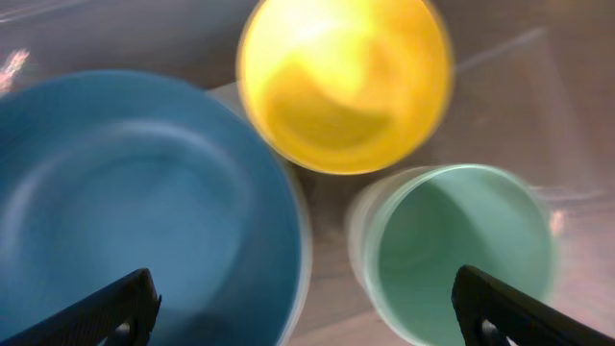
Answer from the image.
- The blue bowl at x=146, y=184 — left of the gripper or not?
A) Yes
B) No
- A
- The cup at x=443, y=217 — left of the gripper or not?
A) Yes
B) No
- B
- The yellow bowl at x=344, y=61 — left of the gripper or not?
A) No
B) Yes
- A
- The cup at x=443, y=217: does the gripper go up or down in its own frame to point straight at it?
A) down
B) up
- A
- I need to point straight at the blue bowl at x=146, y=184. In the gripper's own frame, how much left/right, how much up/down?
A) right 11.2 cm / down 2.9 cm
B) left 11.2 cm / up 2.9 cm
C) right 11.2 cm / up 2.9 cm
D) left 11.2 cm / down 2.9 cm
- D
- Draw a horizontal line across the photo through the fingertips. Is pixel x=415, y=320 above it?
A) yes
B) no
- B
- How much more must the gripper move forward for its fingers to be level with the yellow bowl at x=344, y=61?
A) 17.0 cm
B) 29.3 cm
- A
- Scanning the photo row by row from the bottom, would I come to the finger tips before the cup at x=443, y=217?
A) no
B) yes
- B
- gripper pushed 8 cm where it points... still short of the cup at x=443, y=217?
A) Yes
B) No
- A
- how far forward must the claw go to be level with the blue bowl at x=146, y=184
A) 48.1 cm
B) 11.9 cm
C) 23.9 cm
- B
